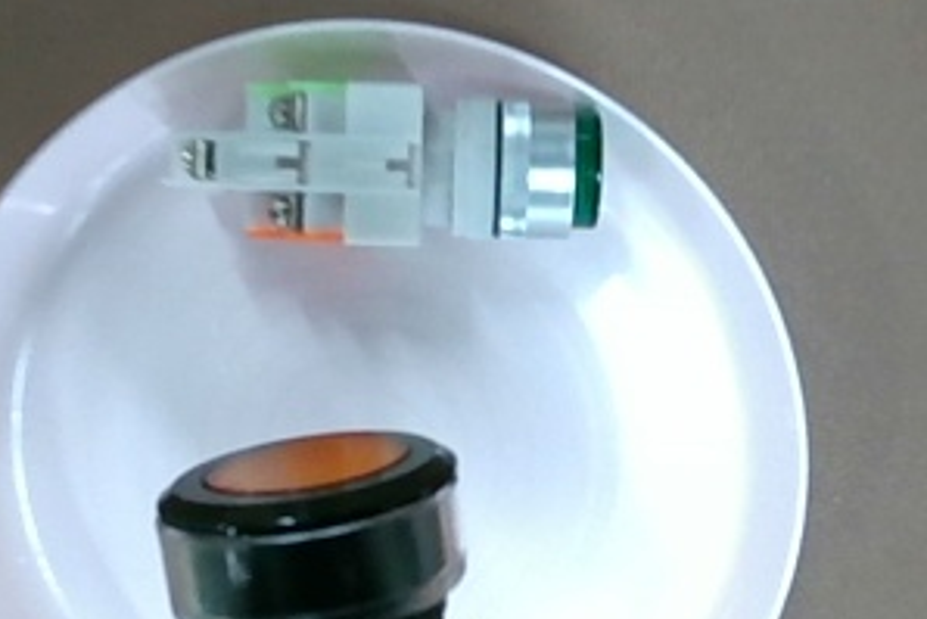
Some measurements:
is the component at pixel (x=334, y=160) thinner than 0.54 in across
no
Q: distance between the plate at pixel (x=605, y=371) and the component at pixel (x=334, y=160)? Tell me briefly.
Best guess: 3.0 in.
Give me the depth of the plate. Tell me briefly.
10.2 in or so.
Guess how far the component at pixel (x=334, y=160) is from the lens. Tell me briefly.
8.8 in.
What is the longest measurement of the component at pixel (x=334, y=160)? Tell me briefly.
3.2 in or so.
